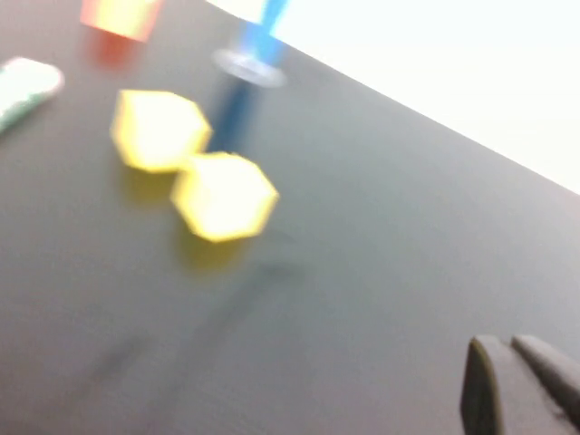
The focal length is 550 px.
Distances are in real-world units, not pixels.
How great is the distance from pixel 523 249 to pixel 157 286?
0.320 meters

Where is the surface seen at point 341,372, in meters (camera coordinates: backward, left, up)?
(-0.298, -0.032, -0.081)

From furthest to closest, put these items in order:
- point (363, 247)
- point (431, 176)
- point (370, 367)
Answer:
point (431, 176) → point (363, 247) → point (370, 367)

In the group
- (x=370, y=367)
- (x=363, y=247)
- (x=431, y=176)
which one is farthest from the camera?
(x=431, y=176)

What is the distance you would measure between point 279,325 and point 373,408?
6.6cm

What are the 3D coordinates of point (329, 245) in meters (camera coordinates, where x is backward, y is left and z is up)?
(-0.377, -0.032, -0.015)

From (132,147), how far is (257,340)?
162 mm

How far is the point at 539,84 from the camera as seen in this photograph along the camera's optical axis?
1.975 feet

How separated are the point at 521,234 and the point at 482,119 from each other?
19.3cm

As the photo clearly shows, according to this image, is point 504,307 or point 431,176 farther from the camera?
point 431,176

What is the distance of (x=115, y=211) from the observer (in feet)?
1.081

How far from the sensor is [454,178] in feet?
1.700

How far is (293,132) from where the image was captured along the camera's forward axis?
473mm

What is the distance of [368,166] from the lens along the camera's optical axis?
0.478 m

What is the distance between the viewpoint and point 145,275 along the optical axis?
301 mm

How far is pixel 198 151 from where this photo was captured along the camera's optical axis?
15.99 inches

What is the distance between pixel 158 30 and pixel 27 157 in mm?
237

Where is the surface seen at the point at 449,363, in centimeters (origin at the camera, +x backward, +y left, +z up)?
(-33.3, -10.1, -8.5)

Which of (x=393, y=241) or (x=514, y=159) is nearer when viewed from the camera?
(x=393, y=241)

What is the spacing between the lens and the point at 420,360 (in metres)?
0.326

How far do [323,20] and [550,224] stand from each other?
1.078ft

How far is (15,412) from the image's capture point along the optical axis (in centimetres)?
22.5

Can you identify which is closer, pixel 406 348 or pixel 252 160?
pixel 406 348
